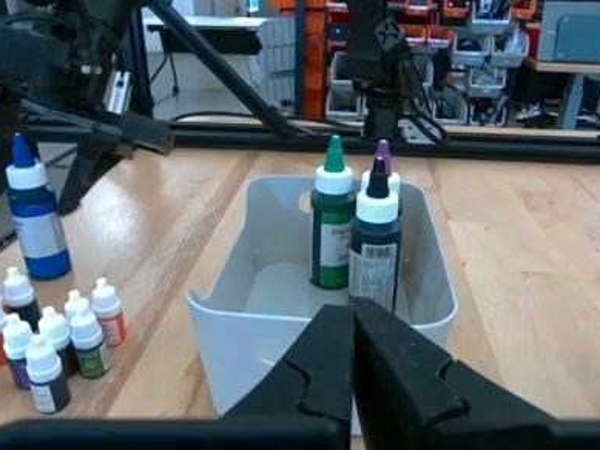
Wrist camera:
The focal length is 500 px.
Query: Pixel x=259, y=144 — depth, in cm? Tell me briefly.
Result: Roughly 73.6 centimeters from the viewpoint.
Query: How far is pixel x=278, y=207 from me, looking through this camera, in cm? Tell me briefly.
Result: 41.5 centimeters from the camera.
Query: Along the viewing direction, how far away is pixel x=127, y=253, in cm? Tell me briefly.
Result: About 45.8 centimeters.
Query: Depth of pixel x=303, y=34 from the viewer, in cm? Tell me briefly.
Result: About 245.5 centimeters.
